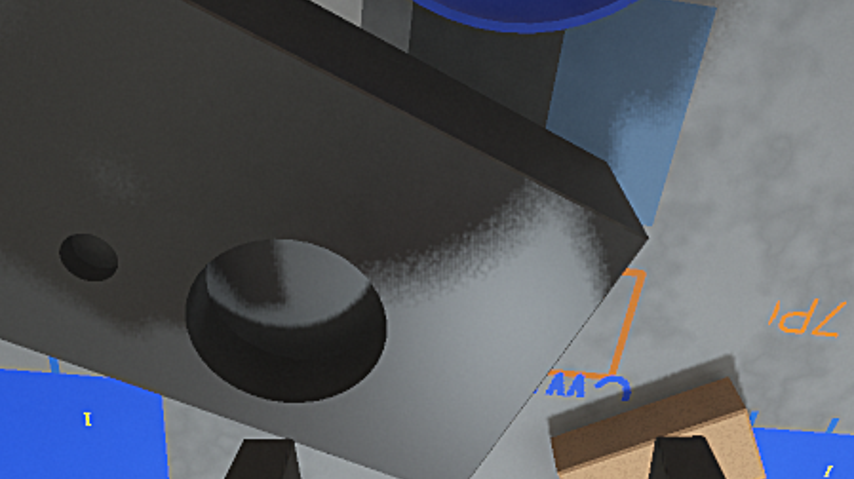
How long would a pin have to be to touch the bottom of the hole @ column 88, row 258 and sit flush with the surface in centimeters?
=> 0.5 centimetres
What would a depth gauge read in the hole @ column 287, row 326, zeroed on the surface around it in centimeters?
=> 1.5 centimetres
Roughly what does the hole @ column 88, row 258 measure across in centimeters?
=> 1.0 centimetres
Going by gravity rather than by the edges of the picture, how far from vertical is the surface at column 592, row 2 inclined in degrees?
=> 9°
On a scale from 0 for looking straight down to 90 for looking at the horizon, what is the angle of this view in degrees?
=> 27°
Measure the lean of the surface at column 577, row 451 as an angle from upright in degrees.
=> 0°
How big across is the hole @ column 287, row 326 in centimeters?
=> 3.9 centimetres
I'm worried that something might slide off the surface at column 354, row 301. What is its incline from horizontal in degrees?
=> 0°
